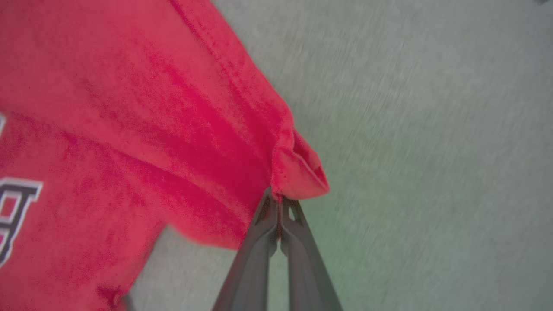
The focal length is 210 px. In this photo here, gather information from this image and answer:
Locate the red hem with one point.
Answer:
(298, 172)

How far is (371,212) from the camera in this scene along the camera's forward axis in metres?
0.147

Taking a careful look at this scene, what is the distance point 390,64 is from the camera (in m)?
0.144

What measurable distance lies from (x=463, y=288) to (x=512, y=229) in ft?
0.203

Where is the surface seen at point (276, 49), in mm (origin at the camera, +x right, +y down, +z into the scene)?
(1, -69, 139)

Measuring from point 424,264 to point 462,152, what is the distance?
8.6 cm

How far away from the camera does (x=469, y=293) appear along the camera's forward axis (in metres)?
0.158

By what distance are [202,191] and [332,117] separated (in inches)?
3.79

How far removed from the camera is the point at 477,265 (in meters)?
0.157

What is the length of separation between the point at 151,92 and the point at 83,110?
0.042m

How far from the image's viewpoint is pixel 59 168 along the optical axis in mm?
127

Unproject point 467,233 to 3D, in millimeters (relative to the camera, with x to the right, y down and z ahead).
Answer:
(145, 60, 155)

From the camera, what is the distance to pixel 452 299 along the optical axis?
15.7 centimetres

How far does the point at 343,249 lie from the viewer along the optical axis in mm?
146

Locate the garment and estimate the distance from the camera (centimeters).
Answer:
[129, 108], 12.9 centimeters

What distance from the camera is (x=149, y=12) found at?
0.412 ft
